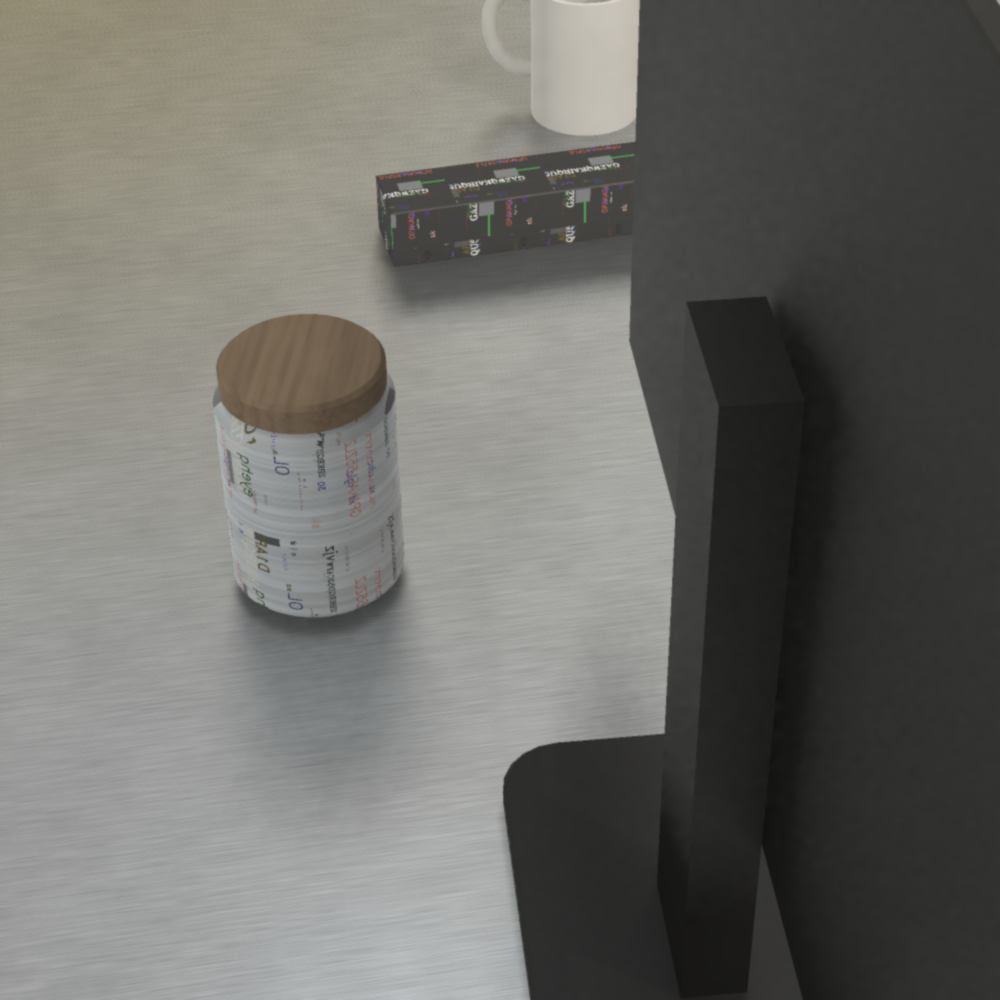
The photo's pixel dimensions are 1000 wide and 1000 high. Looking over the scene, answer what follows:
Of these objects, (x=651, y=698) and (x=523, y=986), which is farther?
(x=651, y=698)

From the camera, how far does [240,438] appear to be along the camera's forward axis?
88.2 centimetres

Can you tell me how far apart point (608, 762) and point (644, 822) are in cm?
3.6

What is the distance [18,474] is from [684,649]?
1.501 feet

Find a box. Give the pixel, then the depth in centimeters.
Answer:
[507,204], 116.4 centimeters

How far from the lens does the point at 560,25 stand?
4.087 ft

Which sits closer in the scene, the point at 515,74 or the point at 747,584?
the point at 747,584

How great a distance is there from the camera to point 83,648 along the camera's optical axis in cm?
92.8

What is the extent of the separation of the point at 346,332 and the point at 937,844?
47.6 centimetres

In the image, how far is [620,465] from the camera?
1.027m

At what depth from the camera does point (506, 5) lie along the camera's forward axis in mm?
1433

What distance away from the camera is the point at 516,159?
1.195 m

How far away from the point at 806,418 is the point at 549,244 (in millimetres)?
603

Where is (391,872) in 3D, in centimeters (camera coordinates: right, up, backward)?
(-4.3, -14.8, -82.3)

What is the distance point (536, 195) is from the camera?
45.85 inches

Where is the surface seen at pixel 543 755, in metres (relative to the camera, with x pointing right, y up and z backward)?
(0.018, -0.106, -0.859)

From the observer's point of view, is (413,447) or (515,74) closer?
(413,447)

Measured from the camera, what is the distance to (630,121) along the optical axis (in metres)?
1.298
